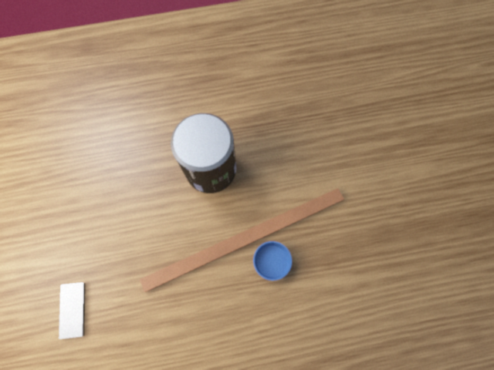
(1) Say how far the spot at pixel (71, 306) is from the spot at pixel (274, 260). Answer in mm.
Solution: roughly 271 mm
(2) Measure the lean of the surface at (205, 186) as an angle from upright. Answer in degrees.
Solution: roughly 0 degrees
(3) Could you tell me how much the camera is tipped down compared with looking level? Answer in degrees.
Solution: roughly 74 degrees
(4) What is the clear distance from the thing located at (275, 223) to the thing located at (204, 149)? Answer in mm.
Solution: roughly 66 mm
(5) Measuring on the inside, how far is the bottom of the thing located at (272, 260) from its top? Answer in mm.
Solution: roughly 14 mm
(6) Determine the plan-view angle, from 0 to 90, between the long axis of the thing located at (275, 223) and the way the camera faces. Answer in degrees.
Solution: roughly 65 degrees
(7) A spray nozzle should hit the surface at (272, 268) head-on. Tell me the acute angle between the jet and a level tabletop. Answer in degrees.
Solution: roughly 90 degrees
